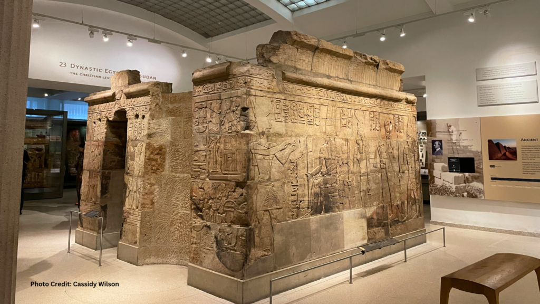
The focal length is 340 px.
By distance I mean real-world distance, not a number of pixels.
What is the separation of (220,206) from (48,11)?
7.36 meters

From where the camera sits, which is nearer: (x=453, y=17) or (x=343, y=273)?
(x=343, y=273)

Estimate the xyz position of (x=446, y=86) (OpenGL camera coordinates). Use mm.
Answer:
(4004, 1486, -7801)

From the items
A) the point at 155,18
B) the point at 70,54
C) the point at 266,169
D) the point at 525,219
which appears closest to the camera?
the point at 266,169

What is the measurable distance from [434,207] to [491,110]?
247cm

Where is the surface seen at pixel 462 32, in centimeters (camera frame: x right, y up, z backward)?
(422, 261, -756)

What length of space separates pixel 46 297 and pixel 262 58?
3723 millimetres

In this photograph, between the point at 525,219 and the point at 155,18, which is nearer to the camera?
the point at 525,219

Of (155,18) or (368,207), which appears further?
(155,18)

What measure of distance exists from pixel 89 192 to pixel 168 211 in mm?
1918

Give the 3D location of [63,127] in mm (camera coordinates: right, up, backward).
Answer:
(-7412, 859, -12344)

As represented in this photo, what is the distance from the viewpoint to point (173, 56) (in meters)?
10.6

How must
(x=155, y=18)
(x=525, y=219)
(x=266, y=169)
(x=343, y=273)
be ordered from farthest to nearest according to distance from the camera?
(x=155, y=18) → (x=525, y=219) → (x=343, y=273) → (x=266, y=169)

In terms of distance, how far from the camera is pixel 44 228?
7582 millimetres

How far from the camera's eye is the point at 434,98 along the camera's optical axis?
8.00 metres

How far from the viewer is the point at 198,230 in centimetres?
418

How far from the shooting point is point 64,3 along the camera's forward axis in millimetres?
8391

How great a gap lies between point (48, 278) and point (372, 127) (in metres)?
5.09

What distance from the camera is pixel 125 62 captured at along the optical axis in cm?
923

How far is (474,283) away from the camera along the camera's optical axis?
2.85m

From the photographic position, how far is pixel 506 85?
7.04 meters

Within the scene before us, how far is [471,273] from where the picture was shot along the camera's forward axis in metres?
3.08

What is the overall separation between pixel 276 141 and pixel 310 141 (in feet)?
1.99
